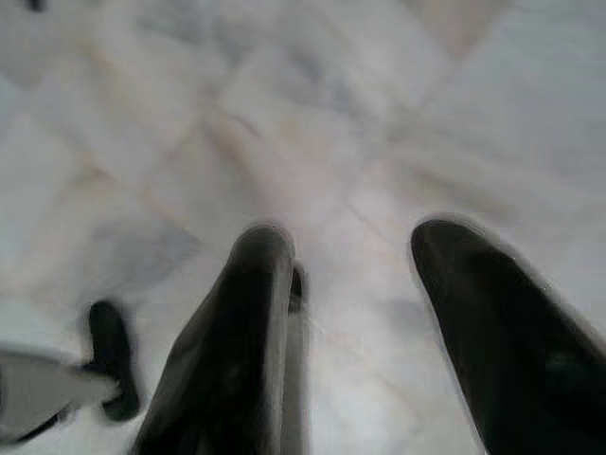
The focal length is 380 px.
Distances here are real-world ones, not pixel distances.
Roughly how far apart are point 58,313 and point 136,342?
141 millimetres

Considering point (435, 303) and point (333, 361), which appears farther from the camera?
point (333, 361)

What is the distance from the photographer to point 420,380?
61.7cm

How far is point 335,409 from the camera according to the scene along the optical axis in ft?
2.028

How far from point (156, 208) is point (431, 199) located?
45.4cm

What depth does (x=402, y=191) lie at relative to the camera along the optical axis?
2.070ft

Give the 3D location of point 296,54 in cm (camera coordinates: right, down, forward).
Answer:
(-1.2, -29.0, 64.5)

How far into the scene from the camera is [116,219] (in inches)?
25.00

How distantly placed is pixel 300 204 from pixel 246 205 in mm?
89

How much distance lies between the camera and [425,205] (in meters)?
0.629

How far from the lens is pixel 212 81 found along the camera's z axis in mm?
646

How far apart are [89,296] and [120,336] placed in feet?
0.281

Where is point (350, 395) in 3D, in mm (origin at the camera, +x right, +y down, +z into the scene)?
(76, 274, 618)

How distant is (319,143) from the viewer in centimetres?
63.8

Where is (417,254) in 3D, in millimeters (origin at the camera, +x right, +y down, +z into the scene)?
(29, 7, 98)

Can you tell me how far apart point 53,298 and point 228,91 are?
45.0cm

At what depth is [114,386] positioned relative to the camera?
570 millimetres

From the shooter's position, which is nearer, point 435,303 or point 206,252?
point 435,303

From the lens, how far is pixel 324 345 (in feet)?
2.043

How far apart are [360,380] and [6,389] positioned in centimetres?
46.3
